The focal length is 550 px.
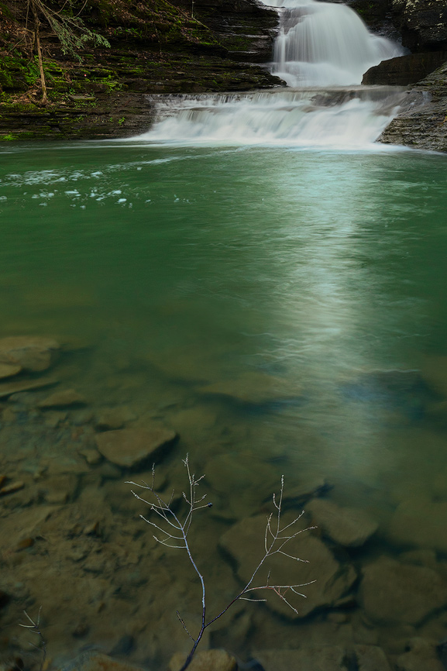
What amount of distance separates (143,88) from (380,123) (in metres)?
8.20

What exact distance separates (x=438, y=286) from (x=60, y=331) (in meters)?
3.14

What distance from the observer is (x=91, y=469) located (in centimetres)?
257

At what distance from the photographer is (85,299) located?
15.5 feet

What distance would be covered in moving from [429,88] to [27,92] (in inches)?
435

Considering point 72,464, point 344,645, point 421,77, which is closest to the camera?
point 344,645

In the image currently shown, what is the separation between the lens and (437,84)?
47.2ft

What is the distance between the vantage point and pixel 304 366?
11.8ft

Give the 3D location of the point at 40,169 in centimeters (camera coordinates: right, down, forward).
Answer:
(-353, -316, 1183)

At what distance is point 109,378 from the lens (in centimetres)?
338

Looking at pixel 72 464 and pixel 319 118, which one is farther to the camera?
pixel 319 118

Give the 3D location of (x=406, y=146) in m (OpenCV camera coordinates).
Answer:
(4.24, -4.29, 13.15)

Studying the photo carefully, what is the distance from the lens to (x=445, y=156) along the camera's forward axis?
11.8 meters

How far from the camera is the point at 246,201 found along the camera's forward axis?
861 cm

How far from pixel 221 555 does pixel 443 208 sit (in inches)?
266

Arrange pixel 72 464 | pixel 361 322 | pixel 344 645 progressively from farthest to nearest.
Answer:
1. pixel 361 322
2. pixel 72 464
3. pixel 344 645

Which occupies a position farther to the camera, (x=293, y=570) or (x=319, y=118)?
(x=319, y=118)

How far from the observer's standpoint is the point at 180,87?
19293 mm

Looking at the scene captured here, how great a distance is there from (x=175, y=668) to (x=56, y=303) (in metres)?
3.47

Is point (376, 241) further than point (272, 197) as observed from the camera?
No

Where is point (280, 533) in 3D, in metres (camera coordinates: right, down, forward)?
(0.23, 0.81, 2.15)

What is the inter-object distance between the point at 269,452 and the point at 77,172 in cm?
985

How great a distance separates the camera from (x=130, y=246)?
6398 mm
